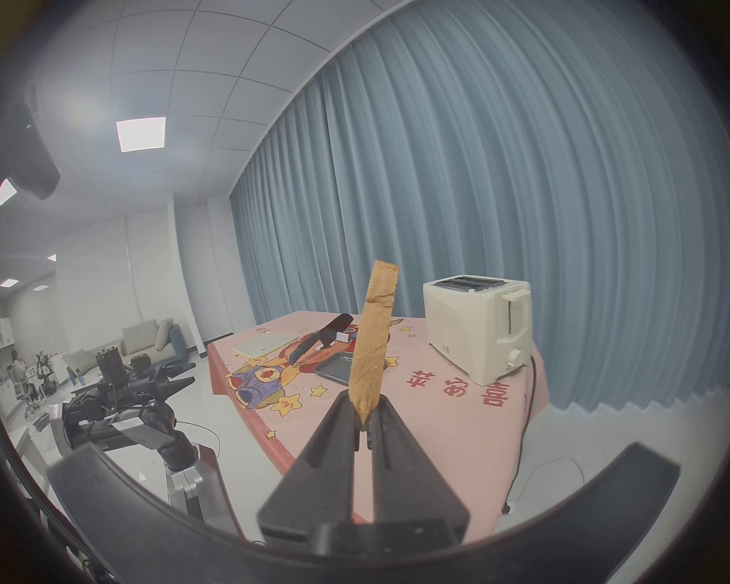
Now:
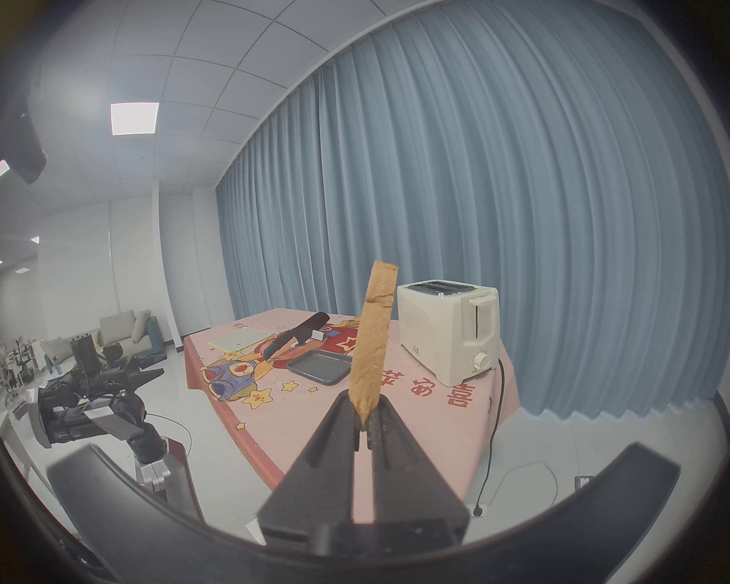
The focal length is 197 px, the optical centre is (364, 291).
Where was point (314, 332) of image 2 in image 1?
[338, 334]
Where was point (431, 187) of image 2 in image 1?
[447, 180]
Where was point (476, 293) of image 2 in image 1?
[508, 288]
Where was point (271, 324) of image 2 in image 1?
[294, 328]
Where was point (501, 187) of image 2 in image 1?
[519, 176]
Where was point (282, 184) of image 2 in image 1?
[295, 188]
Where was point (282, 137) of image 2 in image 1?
[291, 142]
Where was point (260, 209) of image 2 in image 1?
[275, 214]
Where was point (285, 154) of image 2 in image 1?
[296, 158]
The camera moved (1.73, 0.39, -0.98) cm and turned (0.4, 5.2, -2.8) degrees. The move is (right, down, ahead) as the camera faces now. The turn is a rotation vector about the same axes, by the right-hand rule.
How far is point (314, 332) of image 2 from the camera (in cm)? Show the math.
Same point in image 1: (338, 334)
Lens distortion: small
Corrected for the turn = (338, 334) rotated by (-0.4, -5.2, 2.8) degrees = (317, 334)
Disparity in x = 317 - 314 = 3 px, too small to triangulate
Estimated depth ≈ 63.3 cm
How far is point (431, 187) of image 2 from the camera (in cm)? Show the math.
Same point in image 1: (447, 180)
Lens distortion: too large to triangulate
Estimated depth ≈ 95.8 cm
